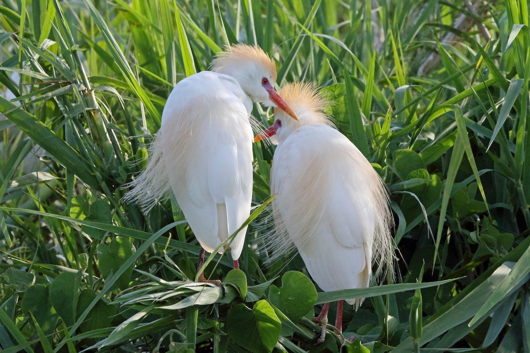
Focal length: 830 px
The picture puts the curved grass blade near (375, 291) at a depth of 1.03 m.
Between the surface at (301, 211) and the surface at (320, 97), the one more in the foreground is the surface at (301, 211).
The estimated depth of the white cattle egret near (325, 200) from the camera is 1.24 m.
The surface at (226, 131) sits 1.20 m from the camera.
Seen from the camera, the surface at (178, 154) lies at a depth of 1.20 m.
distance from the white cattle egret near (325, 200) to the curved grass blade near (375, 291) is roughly 0.24 m
